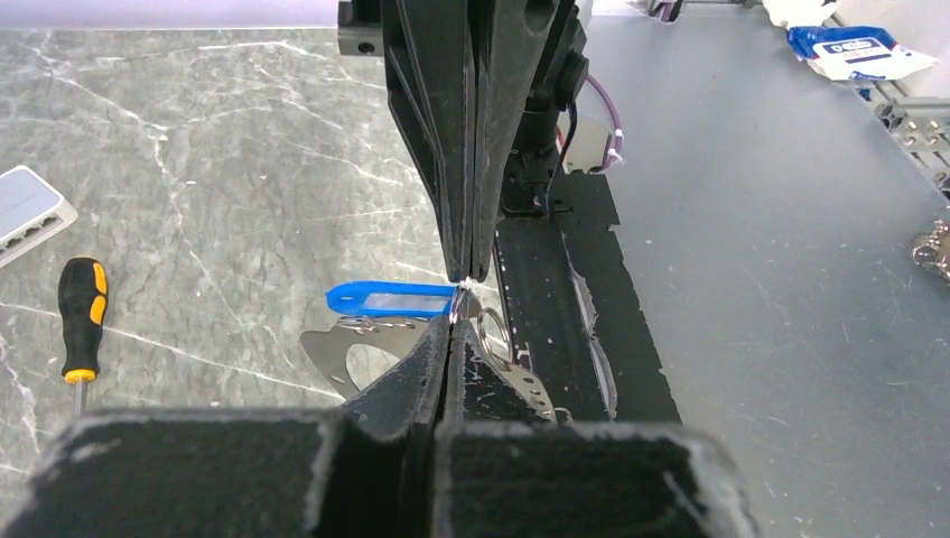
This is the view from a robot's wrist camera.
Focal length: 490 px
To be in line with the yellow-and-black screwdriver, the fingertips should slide two hundred ninety-two millimetres to the left.
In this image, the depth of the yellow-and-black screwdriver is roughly three hundred sixty-five millimetres.
